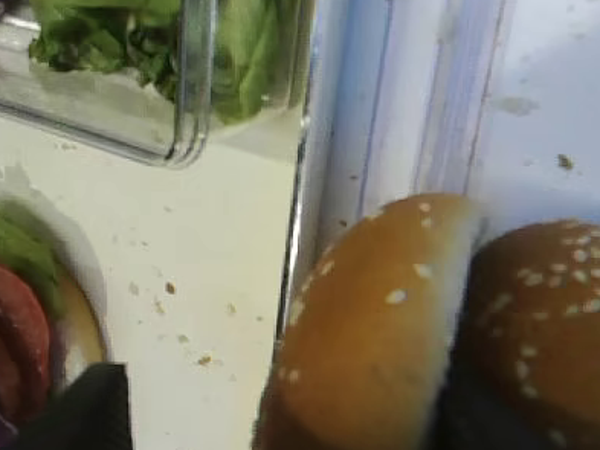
[request] Depth-wise, the spot at (115, 104) or the spot at (185, 72): which comes first? Use a full sentence.
[reply] Between the spot at (115, 104) and the spot at (185, 72), the one closer to the camera is the spot at (185, 72).
[request] Depth-wise, the spot at (34, 334) or the spot at (16, 107): which comes first? Use a full sentence.
[reply] Between the spot at (34, 334) and the spot at (16, 107), the one closer to the camera is the spot at (16, 107).
[request] Depth-wise, the spot at (46, 116) or the spot at (6, 188): which comes first? Use a full sentence.
[reply] Between the spot at (46, 116) and the spot at (6, 188), the one closer to the camera is the spot at (46, 116).
[request] What is the direct line distance between the spot at (6, 188) and the spot at (185, 72)? Use a full sentence.
[reply] The spot at (185, 72) lies at a distance from the spot at (6, 188) of about 15.6 cm.
[request] Can you tell how far the spot at (293, 8) is from the camera? Use a full sentence.
[reply] The distance from the camera to the spot at (293, 8) comes out to 18.8 cm.
[request] The spot at (115, 104) is how far from the spot at (46, 116)? Use a full sentence.
[reply] From the spot at (46, 116) to the spot at (115, 104) it is 3.6 cm.
[request] Estimate the distance that separates the spot at (16, 107) and the spot at (34, 334). Use a full sentence.
[reply] The distance separating the spot at (16, 107) and the spot at (34, 334) is roughly 8.8 cm.
